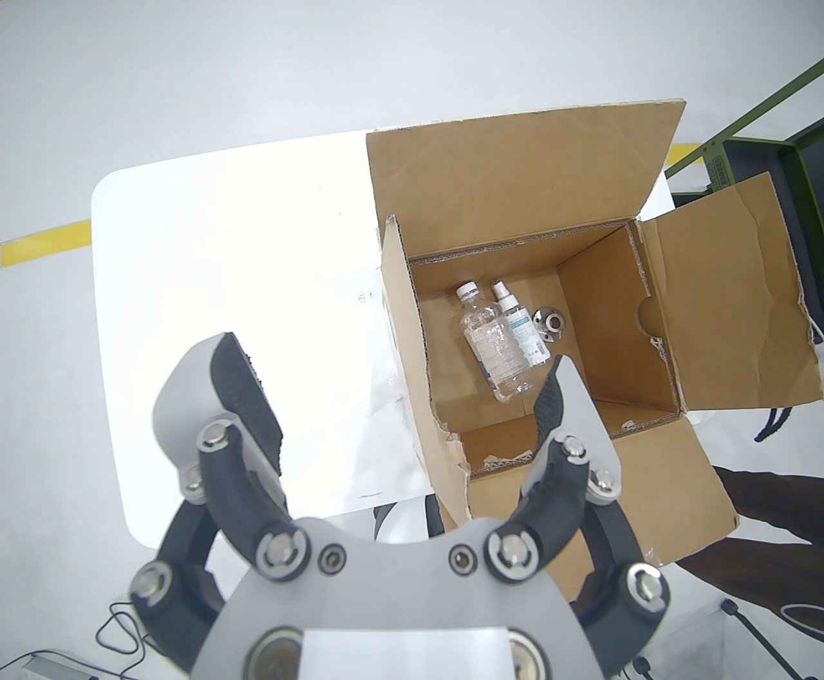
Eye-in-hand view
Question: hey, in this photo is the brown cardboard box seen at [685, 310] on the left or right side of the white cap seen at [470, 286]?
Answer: Right

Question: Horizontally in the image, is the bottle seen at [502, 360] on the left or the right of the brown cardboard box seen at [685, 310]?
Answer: Left

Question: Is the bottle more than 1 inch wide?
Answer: Yes

